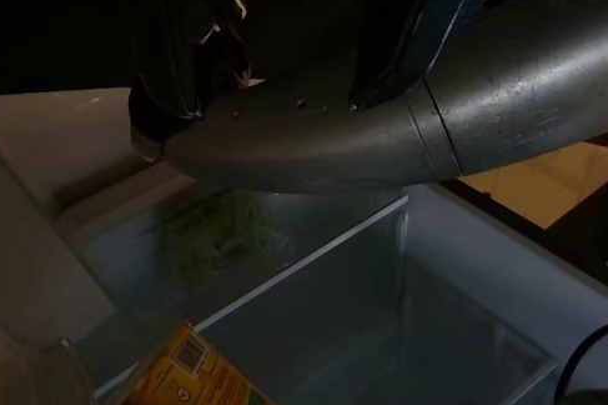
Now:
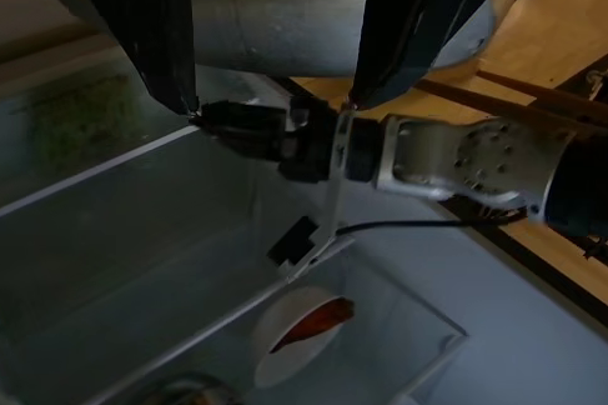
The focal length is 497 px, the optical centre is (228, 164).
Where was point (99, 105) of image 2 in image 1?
[229, 215]
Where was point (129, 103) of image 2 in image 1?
[260, 210]
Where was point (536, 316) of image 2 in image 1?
out of view
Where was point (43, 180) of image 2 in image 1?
[184, 312]
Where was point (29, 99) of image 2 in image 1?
[157, 216]
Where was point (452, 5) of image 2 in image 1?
on the gripper
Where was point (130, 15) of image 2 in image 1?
on the gripper
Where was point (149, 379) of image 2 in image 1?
out of view
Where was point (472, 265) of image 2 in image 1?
out of view
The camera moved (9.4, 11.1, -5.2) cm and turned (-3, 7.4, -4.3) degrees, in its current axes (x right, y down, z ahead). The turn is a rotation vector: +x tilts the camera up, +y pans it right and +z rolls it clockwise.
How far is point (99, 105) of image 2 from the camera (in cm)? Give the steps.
In image 1: (229, 215)
Lens distortion: small
Without the rotation = (229, 215) rotated by (3, -7.4, 4.3) degrees = (162, 187)
Disparity in y = 187 - 105 = 82 px
Pixels from centre = 187 - 164 = 23 px
Depth = (focal length · move down - pixels from centre · move ahead) / disparity = (497 · 11.1 - 23 · (-5.2)) / 82 = (5516.7 - (-119.6)) / 82 = 5636.3 / 82 = 68.7 cm
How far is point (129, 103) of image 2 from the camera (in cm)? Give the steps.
In image 1: (260, 210)
Lens distortion: small
Without the rotation = (260, 210) rotated by (3, -7.4, 4.3) degrees = (193, 184)
Disparity in y = 184 - 103 = 81 px
Pixels from centre = 184 - 164 = 20 px
Depth = (focal length · move down - pixels from centre · move ahead) / disparity = (497 · 11.1 - 20 · (-5.2)) / 81 = (5516.7 - (-104)) / 81 = 5620.7 / 81 = 69.4 cm
